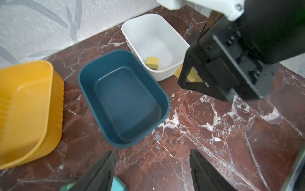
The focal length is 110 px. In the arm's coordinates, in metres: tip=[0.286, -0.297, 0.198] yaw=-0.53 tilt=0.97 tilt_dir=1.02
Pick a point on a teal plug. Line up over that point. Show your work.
Teal plug: at (118, 185)
Where the gripper would land: (150, 156)
Gap right in the image: about -0.065 m
Gap up in the image: about -0.049 m
Image right, in the arm's axes = (cos(yaw), sin(yaw)) = (cos(-0.53), sin(-0.53)) = (0.863, -0.506)
Image up, in the arm's axes = (-sin(yaw), cos(yaw)) = (0.506, 0.863)
Move = gap right * image right + gap up * image up = -0.065 * (0.863, -0.506) + (-0.049) * (0.506, 0.863) = (-0.081, -0.009) m
New position = tip + move = (0.286, -0.297) + (-0.081, -0.009) = (0.205, -0.306) m
Distance to move = sqrt((-0.081)^2 + (-0.009)^2) = 0.081 m
Lined up before the move (within 0.02 m)? 0.081 >= 0.02, so no
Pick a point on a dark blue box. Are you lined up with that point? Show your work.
Dark blue box: at (83, 82)
Where the gripper would land: (150, 156)
Gap right in the image: about -0.179 m
Gap up in the image: about 0.163 m
Image right, in the arm's axes = (cos(yaw), sin(yaw)) = (cos(-0.53), sin(-0.53)) = (0.863, -0.506)
Image up, in the arm's axes = (-sin(yaw), cos(yaw)) = (0.506, 0.863)
Move = gap right * image right + gap up * image up = -0.179 * (0.863, -0.506) + 0.163 * (0.506, 0.863) = (-0.072, 0.231) m
New position = tip + move = (0.286, -0.297) + (-0.072, 0.231) = (0.214, -0.066) m
Distance to move = sqrt((-0.072)^2 + 0.231^2) = 0.242 m
Lined up (within 0.02 m)? 0.242 >= 0.02, so no
